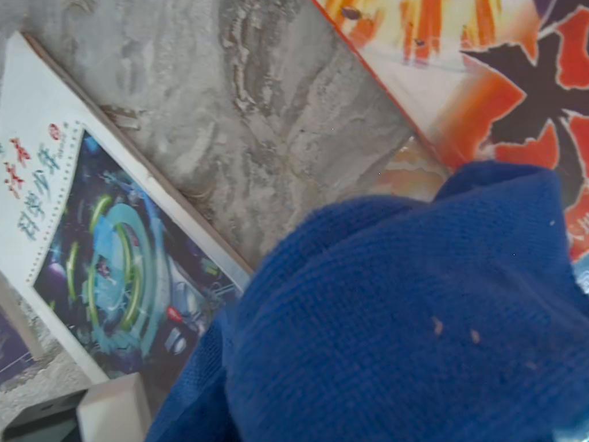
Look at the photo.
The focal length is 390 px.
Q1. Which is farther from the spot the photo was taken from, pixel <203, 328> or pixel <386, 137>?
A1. pixel <203, 328>

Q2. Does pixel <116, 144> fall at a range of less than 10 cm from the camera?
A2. no

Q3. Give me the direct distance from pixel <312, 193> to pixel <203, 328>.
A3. 12.5 cm

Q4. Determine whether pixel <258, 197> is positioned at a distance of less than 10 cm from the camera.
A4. no

